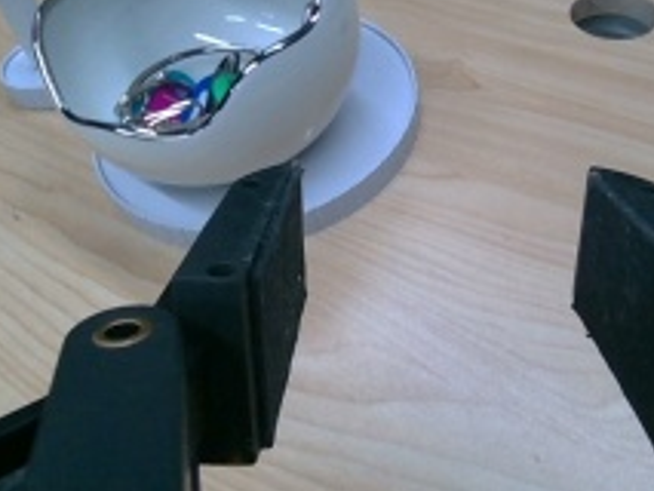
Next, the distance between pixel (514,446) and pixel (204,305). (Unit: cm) It comes to 18.6 centimetres.
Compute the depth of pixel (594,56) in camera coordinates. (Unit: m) About 0.341 metres.
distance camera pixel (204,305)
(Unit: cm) Depth: 7.6 centimetres.
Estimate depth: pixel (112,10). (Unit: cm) It's 31.9 centimetres away.
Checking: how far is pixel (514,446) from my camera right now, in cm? About 23.2 centimetres.
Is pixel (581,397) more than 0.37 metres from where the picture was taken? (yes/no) No
